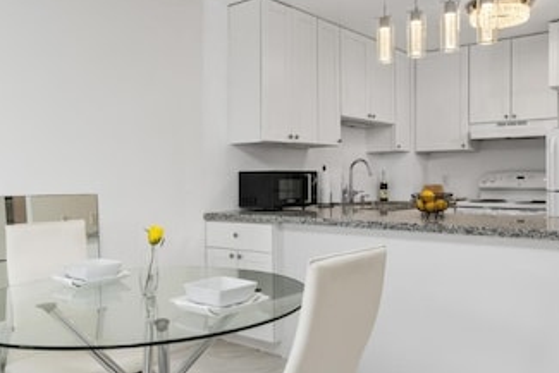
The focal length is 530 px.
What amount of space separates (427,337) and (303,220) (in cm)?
98

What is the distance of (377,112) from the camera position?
4.89 meters

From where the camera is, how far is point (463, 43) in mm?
4881

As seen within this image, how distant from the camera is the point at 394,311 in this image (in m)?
2.86

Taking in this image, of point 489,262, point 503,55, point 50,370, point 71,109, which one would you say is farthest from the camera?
point 503,55

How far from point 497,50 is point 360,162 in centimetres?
161

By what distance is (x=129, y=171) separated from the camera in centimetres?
338

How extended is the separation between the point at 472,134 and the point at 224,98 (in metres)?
2.41

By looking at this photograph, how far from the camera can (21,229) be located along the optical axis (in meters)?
2.47

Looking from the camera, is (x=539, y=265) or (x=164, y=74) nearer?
(x=539, y=265)

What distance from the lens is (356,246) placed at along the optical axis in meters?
3.06

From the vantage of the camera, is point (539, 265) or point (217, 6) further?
point (217, 6)

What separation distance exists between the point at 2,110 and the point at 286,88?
1.85 meters

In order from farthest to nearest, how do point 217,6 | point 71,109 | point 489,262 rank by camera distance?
point 217,6, point 71,109, point 489,262

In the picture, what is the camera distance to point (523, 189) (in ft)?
15.9

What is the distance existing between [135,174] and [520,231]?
227cm

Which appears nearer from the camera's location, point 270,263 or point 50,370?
point 50,370

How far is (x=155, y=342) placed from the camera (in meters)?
1.41

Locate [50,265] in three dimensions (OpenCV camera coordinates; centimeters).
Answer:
(-105, 37, 251)

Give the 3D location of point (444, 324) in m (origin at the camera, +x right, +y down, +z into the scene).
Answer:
(0.86, 0.71, 2.67)

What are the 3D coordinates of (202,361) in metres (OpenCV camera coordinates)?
(-0.50, 1.14, 3.44)

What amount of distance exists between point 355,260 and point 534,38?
4.14 metres

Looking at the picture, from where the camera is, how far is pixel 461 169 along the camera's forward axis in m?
5.41
